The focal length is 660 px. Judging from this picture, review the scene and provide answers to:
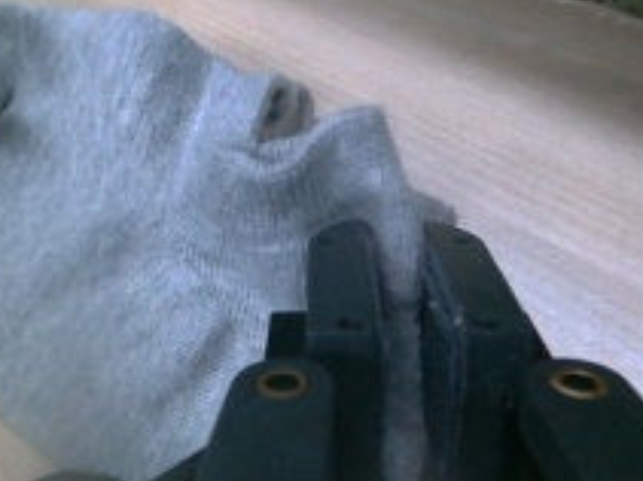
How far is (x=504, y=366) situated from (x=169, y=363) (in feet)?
0.166

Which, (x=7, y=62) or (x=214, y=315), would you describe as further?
(x=7, y=62)

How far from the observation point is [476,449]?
0.244 ft

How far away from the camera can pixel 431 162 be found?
4.94 inches

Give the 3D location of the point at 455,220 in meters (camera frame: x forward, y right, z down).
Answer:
(0.118, 0.024, -0.004)

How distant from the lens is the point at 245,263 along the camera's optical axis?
0.345 feet

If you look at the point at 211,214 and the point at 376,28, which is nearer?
the point at 211,214

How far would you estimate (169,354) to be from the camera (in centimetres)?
9.9

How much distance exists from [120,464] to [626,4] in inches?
4.71

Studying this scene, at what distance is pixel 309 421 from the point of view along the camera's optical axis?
6.2cm

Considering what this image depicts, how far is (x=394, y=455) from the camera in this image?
8.6 centimetres

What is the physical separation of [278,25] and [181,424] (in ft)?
0.317

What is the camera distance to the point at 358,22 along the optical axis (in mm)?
147

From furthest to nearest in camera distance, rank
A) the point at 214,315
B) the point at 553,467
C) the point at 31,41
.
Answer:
the point at 31,41 → the point at 214,315 → the point at 553,467

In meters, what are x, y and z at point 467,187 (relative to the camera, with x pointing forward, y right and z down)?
(0.121, 0.027, -0.010)

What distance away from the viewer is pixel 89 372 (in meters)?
0.103

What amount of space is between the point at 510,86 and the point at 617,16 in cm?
2.5

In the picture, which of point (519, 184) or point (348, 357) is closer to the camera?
point (348, 357)

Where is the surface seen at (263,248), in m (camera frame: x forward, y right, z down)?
(0.104, -0.009, 0.001)

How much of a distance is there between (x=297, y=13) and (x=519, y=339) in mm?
108

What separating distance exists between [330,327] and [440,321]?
0.59 inches

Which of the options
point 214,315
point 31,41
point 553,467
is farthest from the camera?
point 31,41

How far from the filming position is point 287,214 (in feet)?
0.339
